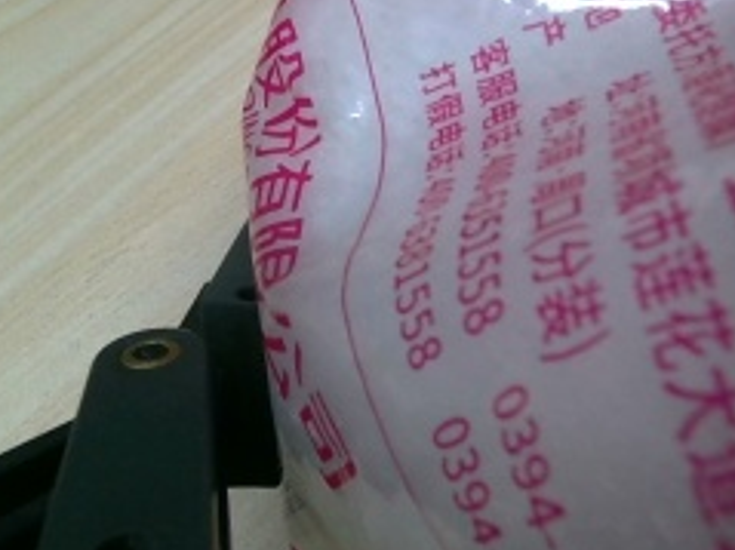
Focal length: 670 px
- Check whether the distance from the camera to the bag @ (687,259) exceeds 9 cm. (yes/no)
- No
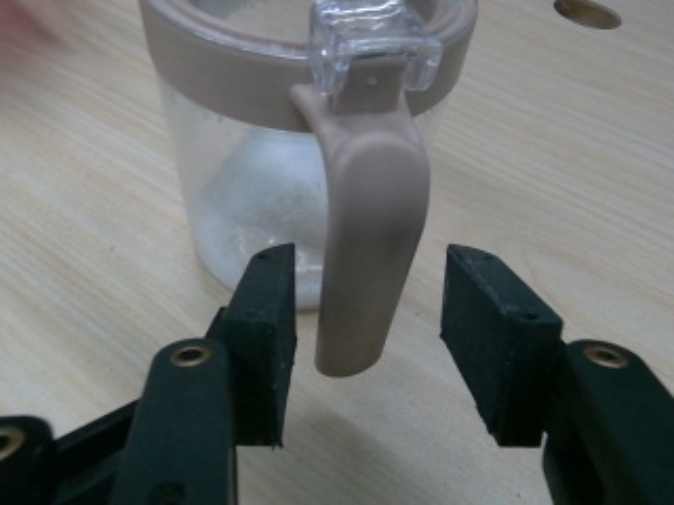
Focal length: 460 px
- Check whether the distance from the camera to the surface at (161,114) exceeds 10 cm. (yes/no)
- Yes
